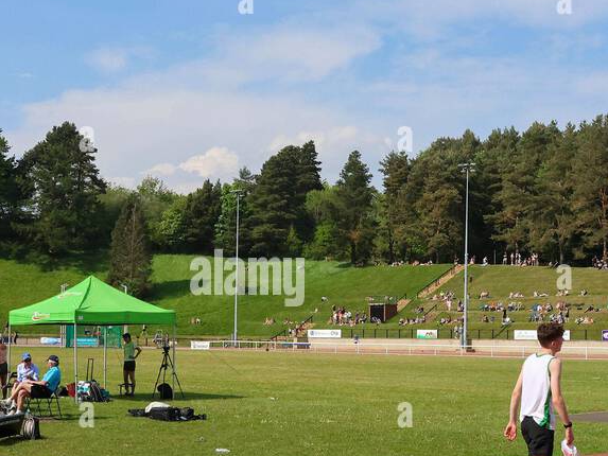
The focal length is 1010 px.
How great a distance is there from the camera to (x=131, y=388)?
92.4 ft

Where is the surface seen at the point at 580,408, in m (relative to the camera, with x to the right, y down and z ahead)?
(6.82, 4.48, 25.09)

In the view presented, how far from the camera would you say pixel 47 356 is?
168 ft

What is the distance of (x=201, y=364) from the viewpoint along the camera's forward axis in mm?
48198

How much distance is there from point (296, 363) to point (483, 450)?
111 ft

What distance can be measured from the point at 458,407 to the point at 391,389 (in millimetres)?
6697

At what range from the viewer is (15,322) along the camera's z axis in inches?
1014

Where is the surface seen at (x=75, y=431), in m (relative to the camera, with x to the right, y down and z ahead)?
(-4.43, 3.94, 19.17)

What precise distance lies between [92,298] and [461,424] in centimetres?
1046

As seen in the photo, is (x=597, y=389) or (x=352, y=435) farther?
(x=597, y=389)

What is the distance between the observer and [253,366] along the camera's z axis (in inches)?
1824

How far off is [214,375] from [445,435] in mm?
20393

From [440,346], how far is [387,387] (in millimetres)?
37591

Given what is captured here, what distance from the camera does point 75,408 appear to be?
23.4 m

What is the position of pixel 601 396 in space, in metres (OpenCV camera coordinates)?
(8.50, 4.85, 29.22)

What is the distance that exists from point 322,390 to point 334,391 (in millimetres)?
634

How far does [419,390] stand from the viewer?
3125 centimetres

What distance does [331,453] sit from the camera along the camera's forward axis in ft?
53.8

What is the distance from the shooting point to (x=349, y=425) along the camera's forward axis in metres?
20.4
